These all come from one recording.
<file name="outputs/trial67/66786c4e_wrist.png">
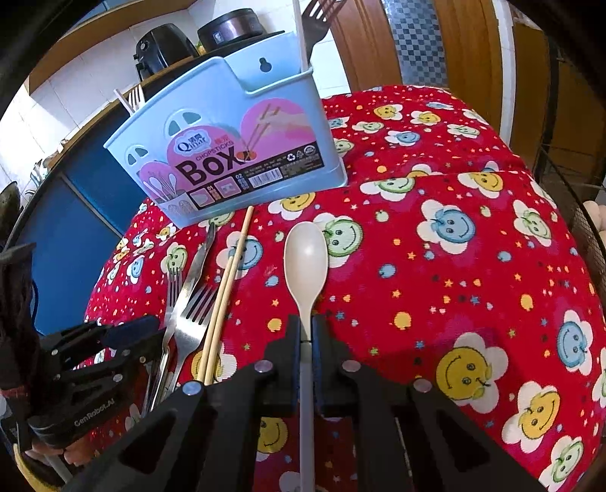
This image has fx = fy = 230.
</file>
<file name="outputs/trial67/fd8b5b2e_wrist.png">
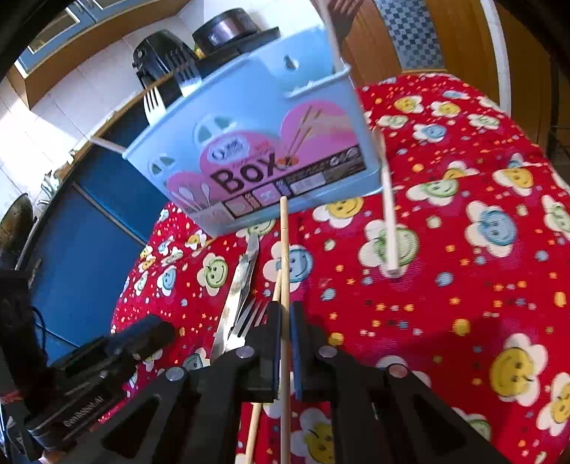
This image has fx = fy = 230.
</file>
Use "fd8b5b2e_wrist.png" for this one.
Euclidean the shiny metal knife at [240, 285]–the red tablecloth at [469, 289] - 161 mm.
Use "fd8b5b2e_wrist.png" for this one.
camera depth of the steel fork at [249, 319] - 154 mm.
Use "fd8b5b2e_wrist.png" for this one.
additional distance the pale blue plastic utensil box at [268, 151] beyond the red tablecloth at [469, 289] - 59 mm.
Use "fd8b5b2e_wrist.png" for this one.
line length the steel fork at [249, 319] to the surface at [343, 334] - 68 mm.
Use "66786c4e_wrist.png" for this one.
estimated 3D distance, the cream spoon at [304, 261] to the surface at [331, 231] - 27 mm.
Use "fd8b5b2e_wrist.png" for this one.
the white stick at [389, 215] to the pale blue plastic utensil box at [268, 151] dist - 92 mm.
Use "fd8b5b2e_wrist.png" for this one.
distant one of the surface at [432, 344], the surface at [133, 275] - The surface at [133, 275].
